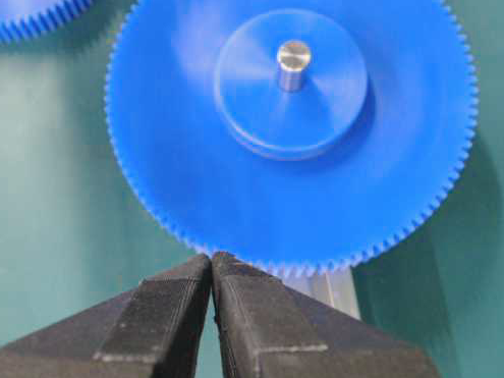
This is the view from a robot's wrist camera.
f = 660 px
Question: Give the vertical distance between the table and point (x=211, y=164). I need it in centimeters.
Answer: It's 5.0 cm up.

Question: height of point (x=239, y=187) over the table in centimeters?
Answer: It's 4.9 cm up.

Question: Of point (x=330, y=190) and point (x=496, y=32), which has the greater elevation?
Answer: It's point (x=330, y=190).

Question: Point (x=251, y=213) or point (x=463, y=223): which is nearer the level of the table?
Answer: It's point (x=463, y=223).

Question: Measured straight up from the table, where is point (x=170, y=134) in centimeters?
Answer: Its height is 5.0 cm.

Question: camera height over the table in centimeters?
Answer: The camera is at 30.0 cm.

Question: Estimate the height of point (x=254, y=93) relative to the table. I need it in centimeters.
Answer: Its height is 6.0 cm.

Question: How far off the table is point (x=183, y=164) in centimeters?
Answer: It's 5.0 cm up.

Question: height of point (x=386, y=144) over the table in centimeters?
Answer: It's 4.9 cm up.

